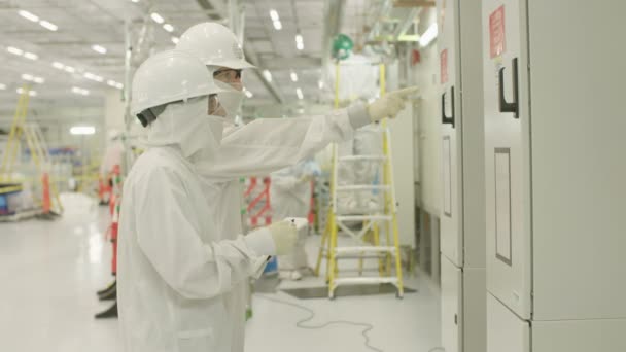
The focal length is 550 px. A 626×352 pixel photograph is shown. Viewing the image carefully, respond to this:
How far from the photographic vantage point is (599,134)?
5.39 feet

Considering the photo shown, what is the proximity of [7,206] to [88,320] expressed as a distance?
865 cm

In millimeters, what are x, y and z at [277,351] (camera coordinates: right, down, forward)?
(-256, 1263, 3988)

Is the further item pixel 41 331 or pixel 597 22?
pixel 41 331

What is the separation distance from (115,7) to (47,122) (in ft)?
59.2

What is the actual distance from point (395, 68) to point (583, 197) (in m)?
5.29

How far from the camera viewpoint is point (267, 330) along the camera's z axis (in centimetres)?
446

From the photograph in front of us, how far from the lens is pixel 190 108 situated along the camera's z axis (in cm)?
168

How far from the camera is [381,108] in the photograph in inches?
78.4

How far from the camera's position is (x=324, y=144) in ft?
7.08

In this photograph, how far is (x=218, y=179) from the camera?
6.62 feet

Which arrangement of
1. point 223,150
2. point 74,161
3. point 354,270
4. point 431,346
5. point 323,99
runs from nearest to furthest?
1. point 223,150
2. point 431,346
3. point 354,270
4. point 323,99
5. point 74,161

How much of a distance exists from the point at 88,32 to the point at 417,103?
7.92m

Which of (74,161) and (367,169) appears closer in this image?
(367,169)

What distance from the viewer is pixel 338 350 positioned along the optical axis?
3.96 metres

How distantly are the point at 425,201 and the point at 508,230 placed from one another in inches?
177

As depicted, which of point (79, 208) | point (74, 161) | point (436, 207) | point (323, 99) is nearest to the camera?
point (436, 207)

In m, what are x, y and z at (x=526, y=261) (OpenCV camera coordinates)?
(0.64, 0.26, 1.67)

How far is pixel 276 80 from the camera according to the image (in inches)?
698

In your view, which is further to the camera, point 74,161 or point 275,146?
point 74,161

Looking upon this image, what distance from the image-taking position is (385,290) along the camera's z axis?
5.62 meters

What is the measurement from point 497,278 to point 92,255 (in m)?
7.10

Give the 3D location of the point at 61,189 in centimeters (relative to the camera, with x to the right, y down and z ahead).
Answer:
(-965, 53, 2123)
